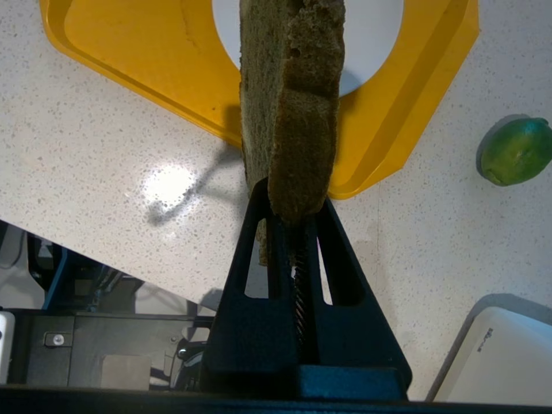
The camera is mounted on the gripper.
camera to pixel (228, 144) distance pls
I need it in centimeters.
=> Depth: 42.1 centimeters.
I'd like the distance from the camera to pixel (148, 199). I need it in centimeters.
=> It's 41.6 centimeters away.
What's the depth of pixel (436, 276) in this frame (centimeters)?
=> Close to 50.0 centimeters.
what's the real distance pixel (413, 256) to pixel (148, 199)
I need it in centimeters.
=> About 33.8 centimeters.
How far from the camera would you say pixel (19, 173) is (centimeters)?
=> Somewhere near 38.5 centimeters.
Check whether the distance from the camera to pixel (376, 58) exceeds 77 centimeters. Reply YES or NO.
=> NO.
